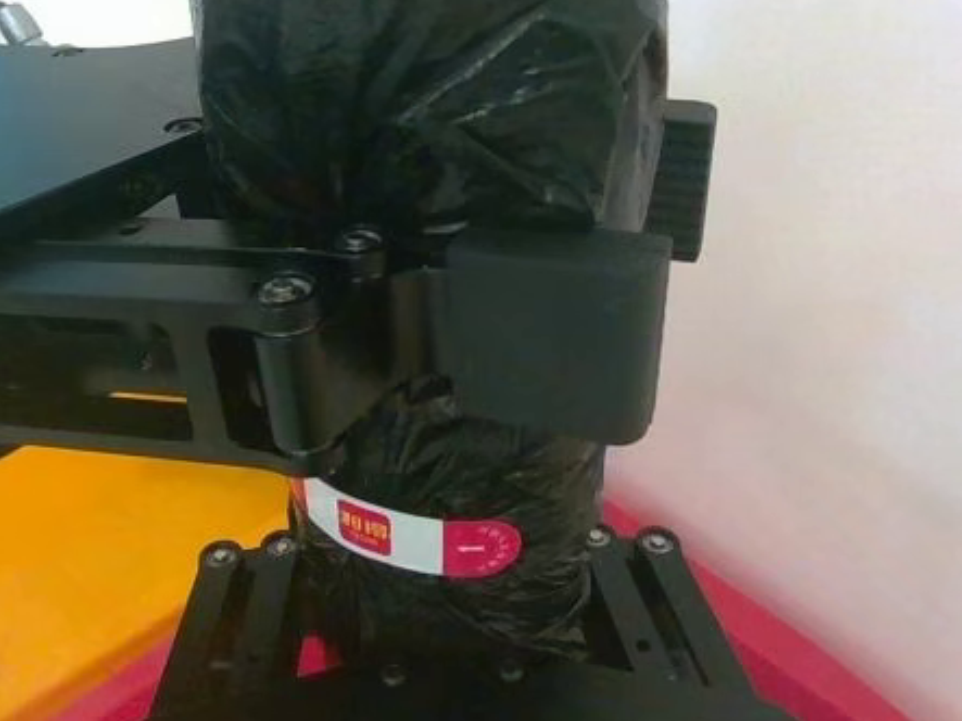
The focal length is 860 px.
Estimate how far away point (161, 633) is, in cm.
25.2
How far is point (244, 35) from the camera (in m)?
0.09
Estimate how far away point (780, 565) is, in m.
0.27
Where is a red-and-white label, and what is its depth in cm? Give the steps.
Position in the image: (411, 544)
Edge pixels: (307, 513), (515, 558)
Apparent span = sqrt((515 - 307)^2 + (558 - 513)^2) = 213 px
Real span ≈ 3.0 cm
Distance from the camera = focal length * real span / apparent span = 860 * 3.0 / 213 = 12.1 cm
